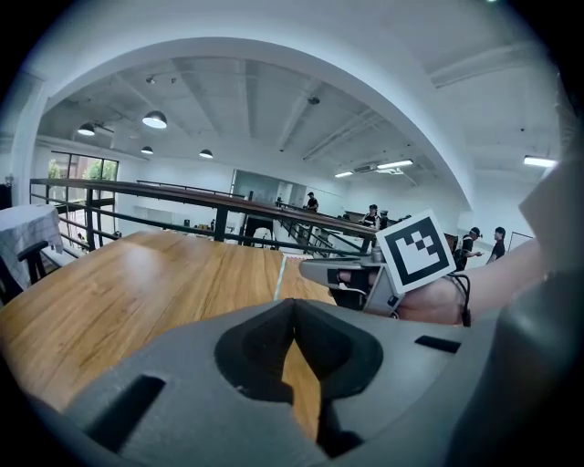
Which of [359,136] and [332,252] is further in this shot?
[359,136]

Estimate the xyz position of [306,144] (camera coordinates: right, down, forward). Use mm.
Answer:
(592, -3642, 5162)

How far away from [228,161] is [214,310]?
7146 millimetres

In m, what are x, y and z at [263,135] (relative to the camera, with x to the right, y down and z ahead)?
(-1.242, -4.179, 5.185)

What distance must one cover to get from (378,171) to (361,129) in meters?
1.542

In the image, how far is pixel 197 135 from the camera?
4.686 meters

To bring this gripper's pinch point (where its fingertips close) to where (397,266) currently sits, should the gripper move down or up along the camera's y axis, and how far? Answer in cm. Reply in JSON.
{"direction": "up", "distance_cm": 2.0}

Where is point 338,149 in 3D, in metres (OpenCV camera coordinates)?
(1.766, -3.109, 4.568)

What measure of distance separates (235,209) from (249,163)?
634.4 cm

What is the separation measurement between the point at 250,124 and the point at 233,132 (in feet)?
4.063

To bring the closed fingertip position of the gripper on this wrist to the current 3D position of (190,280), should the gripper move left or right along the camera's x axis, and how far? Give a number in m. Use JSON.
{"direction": "left", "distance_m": 0.321}

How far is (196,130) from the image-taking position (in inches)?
178.51

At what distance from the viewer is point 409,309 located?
11.1 centimetres

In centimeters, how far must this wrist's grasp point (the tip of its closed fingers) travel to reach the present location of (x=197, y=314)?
30.5

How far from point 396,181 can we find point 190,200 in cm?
631.9

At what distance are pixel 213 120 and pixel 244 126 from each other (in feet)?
3.923

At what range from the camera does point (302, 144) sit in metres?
5.226

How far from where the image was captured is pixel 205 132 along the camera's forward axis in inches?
187.02

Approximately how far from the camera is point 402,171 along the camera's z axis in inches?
130.04

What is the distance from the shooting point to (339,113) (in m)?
2.856

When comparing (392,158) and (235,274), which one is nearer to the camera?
(235,274)

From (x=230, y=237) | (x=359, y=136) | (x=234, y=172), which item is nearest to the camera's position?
(x=230, y=237)

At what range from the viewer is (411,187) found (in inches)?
153.65

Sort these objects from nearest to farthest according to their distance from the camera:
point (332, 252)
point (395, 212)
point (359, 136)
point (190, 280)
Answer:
point (190, 280)
point (332, 252)
point (359, 136)
point (395, 212)

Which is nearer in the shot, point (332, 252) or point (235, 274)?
point (235, 274)

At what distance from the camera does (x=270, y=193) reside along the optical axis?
264.81 inches

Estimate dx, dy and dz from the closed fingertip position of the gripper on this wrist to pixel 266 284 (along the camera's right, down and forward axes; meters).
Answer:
(-0.096, 0.131, 0.350)
